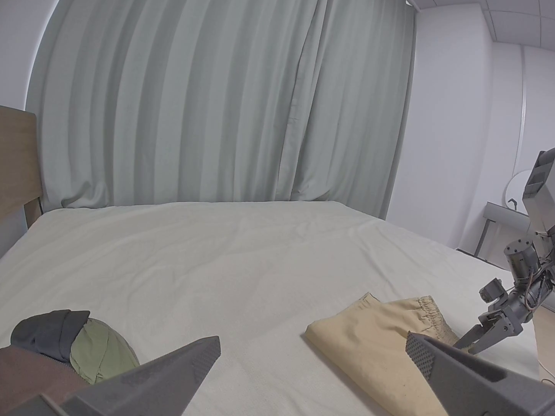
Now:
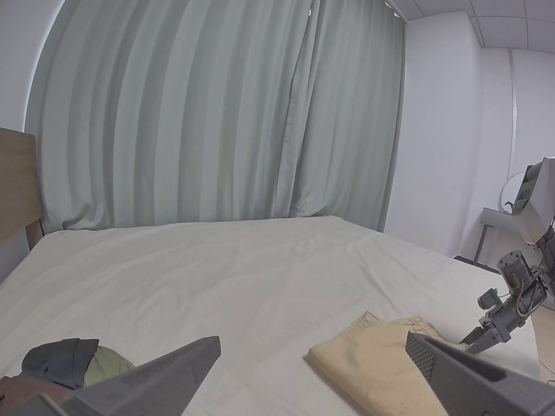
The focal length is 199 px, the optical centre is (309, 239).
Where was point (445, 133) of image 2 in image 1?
[452, 124]
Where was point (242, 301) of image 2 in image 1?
[240, 277]
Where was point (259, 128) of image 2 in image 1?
[264, 109]
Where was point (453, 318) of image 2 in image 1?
[455, 306]
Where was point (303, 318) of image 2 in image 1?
[302, 296]
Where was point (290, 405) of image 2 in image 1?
[285, 383]
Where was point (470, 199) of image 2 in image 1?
[473, 193]
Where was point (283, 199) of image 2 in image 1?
[285, 181]
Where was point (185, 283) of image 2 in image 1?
[182, 258]
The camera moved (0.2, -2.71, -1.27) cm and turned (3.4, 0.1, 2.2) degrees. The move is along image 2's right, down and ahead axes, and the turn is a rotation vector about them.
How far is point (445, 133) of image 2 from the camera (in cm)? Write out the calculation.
In image 1: (452, 124)
Lens distortion: too large to triangulate
Depth by eye ~ 167.6 cm
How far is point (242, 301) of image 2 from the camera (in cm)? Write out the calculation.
In image 1: (240, 277)
Lens distortion: small
Without the rotation = (240, 277) rotated by (-3.4, -0.1, -2.2) degrees = (240, 292)
Shift in y = 292 - 301 = -9 px, too small to triangulate
Depth by eye ~ 44.4 cm
